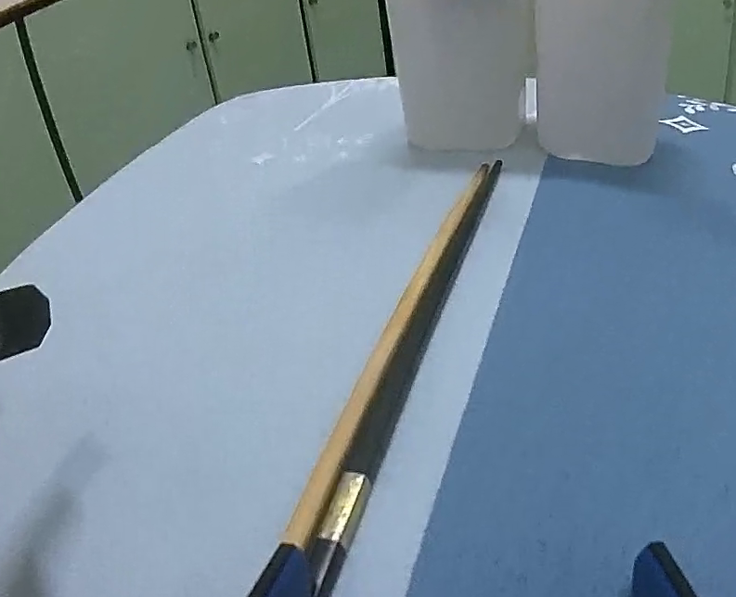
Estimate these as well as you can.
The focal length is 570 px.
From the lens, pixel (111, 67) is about 134 centimeters away.
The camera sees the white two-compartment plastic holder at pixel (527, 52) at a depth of 28 centimeters.
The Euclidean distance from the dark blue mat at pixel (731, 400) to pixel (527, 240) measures 11 centimeters.
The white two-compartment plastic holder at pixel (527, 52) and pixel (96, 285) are 25 centimeters apart.
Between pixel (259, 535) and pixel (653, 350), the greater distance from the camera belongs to pixel (653, 350).
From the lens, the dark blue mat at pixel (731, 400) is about 14 centimeters away.
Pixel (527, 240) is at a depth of 23 centimeters.
